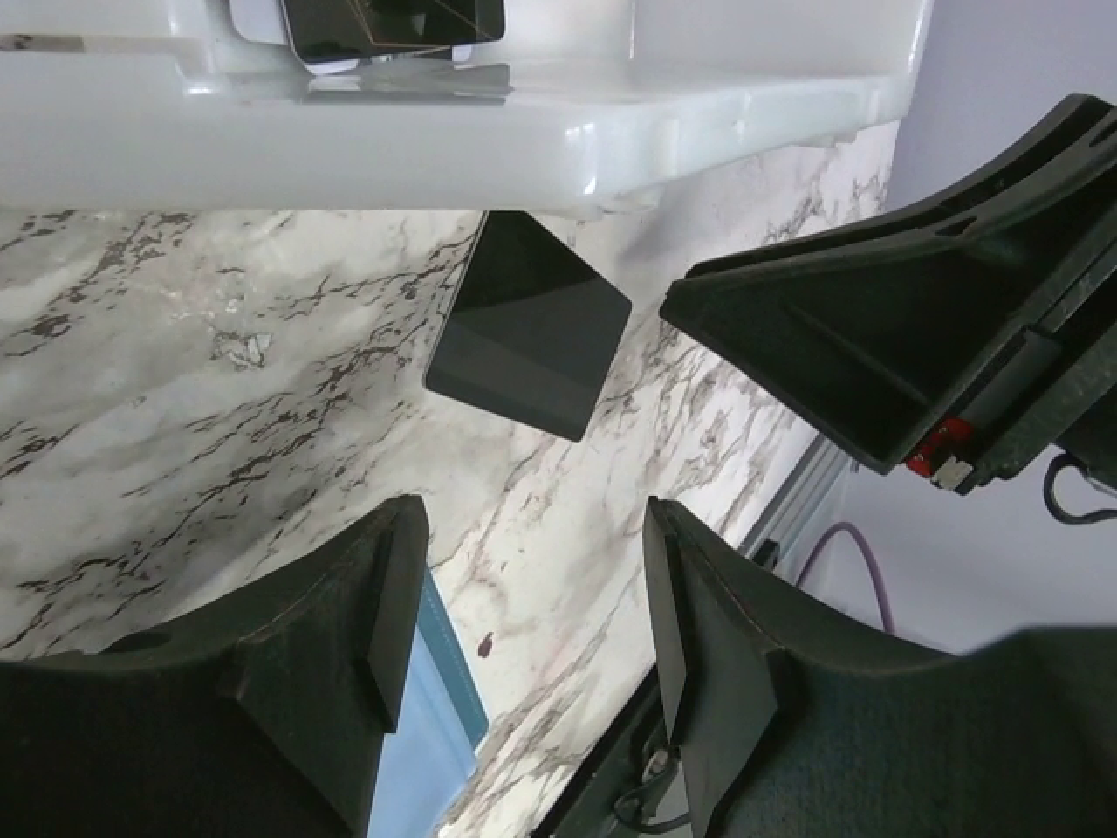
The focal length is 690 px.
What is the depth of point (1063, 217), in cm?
15.7
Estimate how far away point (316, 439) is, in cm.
15.2
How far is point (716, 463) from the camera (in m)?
0.37
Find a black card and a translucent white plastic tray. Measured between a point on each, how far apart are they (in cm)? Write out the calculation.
Black card: pixel (529, 341), depth ≈ 20.5 cm
Translucent white plastic tray: pixel (137, 103), depth ≈ 6.6 cm
Difference across the image ≈ 3.2 cm
Depth difference = 20.5 − 6.6 = 13.9 cm
Distance = √(difference across the image² + depth difference²) = √(3.2² + 13.9²) = 14.3 cm
